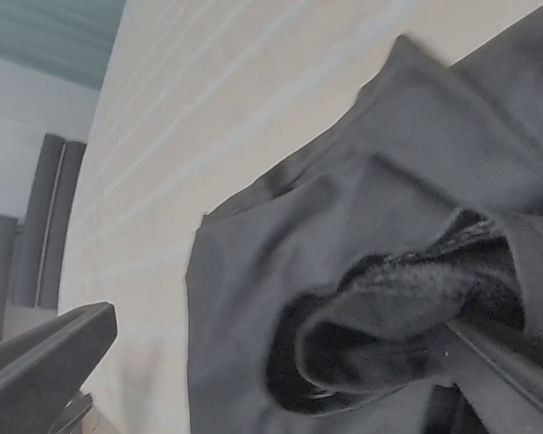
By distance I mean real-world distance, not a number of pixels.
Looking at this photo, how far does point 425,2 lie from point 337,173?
104mm

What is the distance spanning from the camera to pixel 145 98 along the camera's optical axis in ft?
1.636

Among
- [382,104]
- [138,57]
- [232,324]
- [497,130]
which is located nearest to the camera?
[497,130]

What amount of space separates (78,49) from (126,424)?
2275 mm

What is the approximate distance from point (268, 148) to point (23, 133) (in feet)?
8.181

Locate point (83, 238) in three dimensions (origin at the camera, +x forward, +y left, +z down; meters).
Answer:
(0.668, 0.412, 0.060)

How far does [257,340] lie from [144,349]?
8.67 inches

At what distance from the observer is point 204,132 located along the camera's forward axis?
310mm

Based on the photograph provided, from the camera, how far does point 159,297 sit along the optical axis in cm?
32.9

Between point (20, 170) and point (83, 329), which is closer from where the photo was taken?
point (83, 329)

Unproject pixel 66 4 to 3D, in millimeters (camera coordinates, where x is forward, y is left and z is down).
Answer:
(1429, 1205, -1183)

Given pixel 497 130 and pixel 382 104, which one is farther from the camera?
pixel 382 104

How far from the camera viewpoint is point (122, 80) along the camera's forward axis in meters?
0.701

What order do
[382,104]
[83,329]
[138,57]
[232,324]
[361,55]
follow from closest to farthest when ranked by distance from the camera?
[83,329] < [382,104] < [361,55] < [232,324] < [138,57]

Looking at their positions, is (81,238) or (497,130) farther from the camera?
(81,238)

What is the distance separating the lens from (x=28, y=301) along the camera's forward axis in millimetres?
1786

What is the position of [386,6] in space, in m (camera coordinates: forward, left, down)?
(0.160, -0.070, -0.119)

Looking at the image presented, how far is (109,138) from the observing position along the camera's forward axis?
26.02 inches

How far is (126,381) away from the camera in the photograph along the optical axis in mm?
368

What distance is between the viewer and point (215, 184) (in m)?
0.276

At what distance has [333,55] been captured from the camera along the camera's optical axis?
0.623 ft

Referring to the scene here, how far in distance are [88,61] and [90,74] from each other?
14.2 centimetres

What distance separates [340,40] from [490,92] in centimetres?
11.0
